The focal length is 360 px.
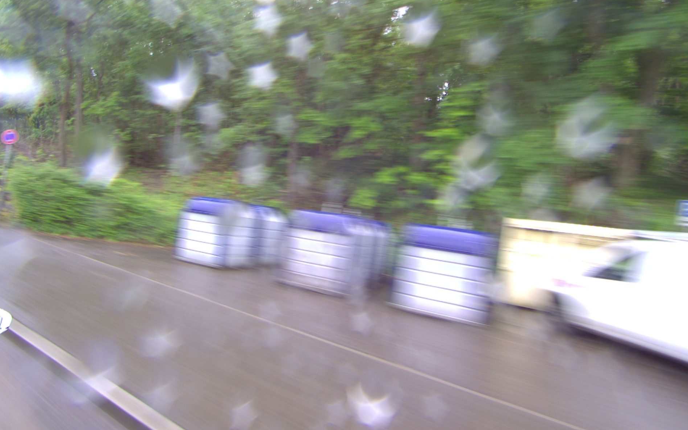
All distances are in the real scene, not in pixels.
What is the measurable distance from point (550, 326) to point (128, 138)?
1960cm

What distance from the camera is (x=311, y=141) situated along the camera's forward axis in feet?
44.2

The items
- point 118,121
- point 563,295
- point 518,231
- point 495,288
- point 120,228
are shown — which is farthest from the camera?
point 118,121

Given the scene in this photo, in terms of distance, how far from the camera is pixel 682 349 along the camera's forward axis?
4.80 metres

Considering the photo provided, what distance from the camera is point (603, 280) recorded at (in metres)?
6.09

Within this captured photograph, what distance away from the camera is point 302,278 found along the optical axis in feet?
25.0

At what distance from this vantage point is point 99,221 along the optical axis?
11.1 metres

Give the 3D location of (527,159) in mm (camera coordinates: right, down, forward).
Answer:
(5412, -1555, 10538)

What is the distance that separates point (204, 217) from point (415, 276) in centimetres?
533

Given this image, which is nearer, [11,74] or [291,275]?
[291,275]

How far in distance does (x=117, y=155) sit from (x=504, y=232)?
62.5 feet

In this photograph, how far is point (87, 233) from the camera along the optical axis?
11.1 meters

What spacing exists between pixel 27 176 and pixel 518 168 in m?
14.9

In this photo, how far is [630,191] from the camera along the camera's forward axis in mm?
14212

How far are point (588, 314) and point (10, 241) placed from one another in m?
12.9

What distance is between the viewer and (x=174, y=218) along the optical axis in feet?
41.7

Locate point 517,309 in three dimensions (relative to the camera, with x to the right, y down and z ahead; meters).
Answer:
(4.33, 2.27, 8.84)

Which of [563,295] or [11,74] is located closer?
[563,295]

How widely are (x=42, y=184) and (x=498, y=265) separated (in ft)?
46.9

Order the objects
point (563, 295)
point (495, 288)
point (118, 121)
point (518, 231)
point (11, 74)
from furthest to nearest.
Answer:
point (118, 121)
point (11, 74)
point (495, 288)
point (518, 231)
point (563, 295)

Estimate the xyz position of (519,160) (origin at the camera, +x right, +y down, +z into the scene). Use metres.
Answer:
(5.24, -1.55, 10.67)

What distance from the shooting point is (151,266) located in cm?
787
